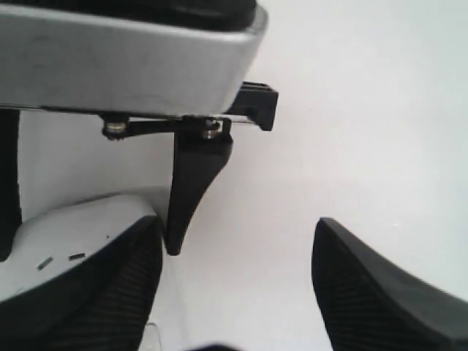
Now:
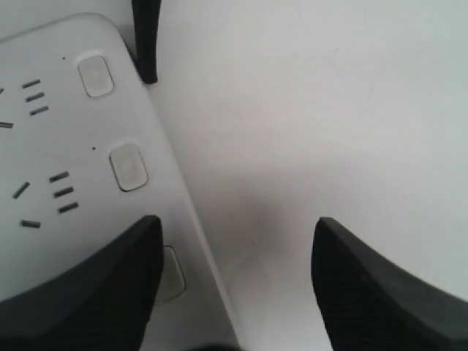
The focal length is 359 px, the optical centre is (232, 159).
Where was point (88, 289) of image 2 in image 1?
on the gripper
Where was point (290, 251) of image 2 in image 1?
out of view
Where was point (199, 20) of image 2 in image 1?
[220, 186]
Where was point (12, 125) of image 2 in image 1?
hidden
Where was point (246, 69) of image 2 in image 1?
[255, 238]
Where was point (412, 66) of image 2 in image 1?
[394, 254]
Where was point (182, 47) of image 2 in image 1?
[203, 209]
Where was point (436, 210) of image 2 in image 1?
out of view
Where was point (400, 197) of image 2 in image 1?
out of view
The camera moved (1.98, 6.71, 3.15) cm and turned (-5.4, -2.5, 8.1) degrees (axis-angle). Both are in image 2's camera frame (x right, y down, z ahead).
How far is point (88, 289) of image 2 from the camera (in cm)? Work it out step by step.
Match in image 1: it moves with the camera, so can't triangulate
Depth ≈ 7.1 cm
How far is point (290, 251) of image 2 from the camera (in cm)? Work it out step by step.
Match in image 1: out of view, so can't triangulate
Depth ≈ 15.9 cm
